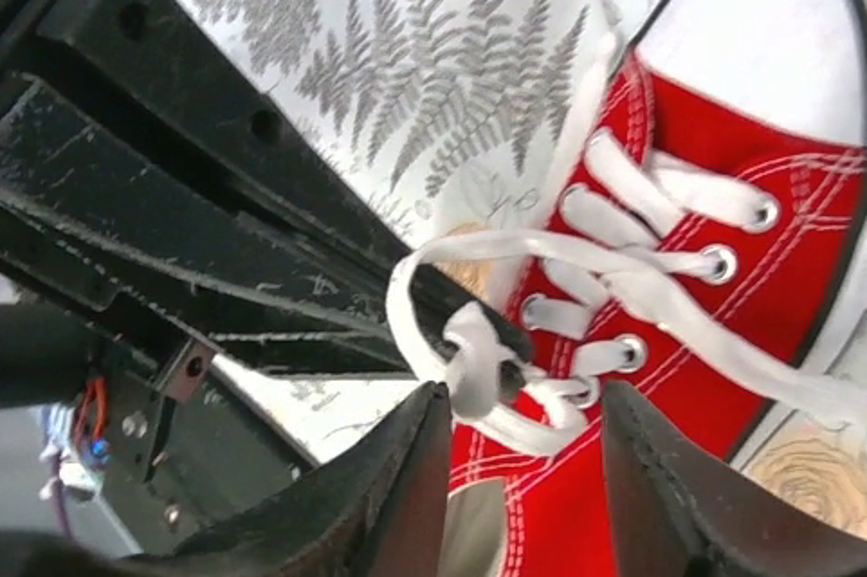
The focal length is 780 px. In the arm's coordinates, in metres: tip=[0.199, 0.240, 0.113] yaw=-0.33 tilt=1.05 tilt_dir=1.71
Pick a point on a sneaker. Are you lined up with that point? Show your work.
Sneaker: pixel (693, 280)
Where the gripper would land if lowered straight down: (679, 375)
Error right in the picture ≈ 0.005 m
Error up in the picture ≈ 0.024 m
Picture right, in the arm's axes = (cos(yaw), sin(yaw)) = (cos(-0.33), sin(-0.33)) = (0.946, -0.324)
Picture up, in the arm's axes = (-sin(yaw), cos(yaw)) = (0.324, 0.946)
Move = error right × picture right + error up × picture up = 0.005 × (0.946, -0.324) + 0.024 × (0.324, 0.946) = (0.013, 0.021) m
Target = tip + move = (0.199, 0.240) + (0.013, 0.021) = (0.212, 0.261) m
Distance to move = √(0.013² + 0.021²) = 0.025 m
Lined up (within 0.02 m)? 0.025 ≥ 0.02, so no
